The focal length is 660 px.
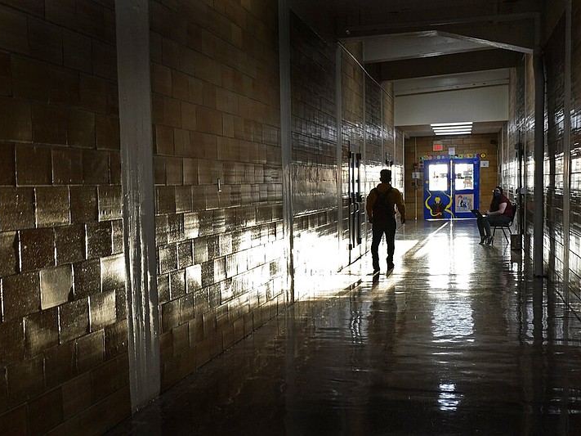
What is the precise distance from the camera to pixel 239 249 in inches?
211

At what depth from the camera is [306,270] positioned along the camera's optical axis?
7.53 m

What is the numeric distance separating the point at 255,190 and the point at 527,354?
2.57 metres

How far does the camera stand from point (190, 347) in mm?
4464

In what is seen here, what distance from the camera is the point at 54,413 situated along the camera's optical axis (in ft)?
9.98

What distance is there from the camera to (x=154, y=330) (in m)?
3.97

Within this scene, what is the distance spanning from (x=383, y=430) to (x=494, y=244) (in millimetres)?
9717

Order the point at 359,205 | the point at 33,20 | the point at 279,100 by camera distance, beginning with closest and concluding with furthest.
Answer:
the point at 33,20 < the point at 279,100 < the point at 359,205

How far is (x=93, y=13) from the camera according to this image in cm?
336

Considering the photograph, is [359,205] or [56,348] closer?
[56,348]

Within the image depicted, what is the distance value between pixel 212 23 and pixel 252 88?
34.7 inches

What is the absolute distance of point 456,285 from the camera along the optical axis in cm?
797

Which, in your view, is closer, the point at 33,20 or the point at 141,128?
the point at 33,20

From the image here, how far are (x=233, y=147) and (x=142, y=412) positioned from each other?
7.50ft

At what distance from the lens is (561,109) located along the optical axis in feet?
22.4

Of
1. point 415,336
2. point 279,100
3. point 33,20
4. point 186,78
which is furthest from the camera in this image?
point 279,100

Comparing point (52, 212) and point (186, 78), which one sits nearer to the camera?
point (52, 212)

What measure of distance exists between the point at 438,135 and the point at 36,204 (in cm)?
1962

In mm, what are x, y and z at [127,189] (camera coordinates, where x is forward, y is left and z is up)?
(3660, 904, 159)

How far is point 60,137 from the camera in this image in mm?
3089

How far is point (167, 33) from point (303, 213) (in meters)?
3.47

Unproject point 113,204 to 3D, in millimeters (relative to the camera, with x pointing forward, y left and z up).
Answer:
(3533, 948, 70)

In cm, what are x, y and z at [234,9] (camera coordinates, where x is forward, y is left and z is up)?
(530, 45, 168)
